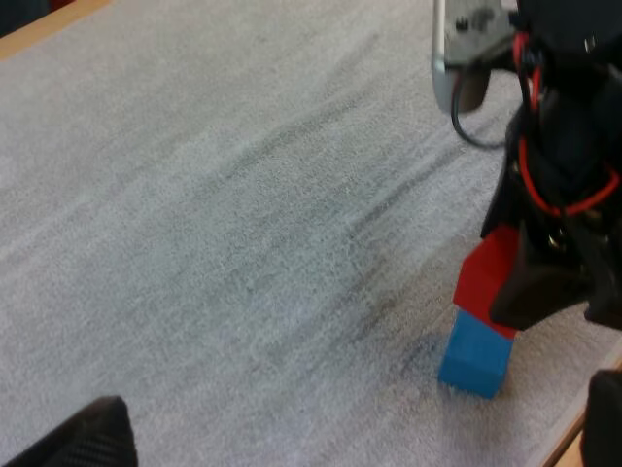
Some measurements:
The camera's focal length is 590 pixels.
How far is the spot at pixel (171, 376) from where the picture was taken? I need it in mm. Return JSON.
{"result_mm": 395}

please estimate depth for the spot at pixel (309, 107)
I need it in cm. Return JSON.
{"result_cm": 53.4}

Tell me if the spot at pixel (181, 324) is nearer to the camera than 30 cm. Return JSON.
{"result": false}

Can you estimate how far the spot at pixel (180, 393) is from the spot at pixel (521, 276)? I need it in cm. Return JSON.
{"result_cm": 24.2}

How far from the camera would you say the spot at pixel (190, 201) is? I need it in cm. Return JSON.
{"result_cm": 48.1}

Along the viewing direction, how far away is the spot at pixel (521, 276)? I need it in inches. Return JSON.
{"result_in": 9.5}

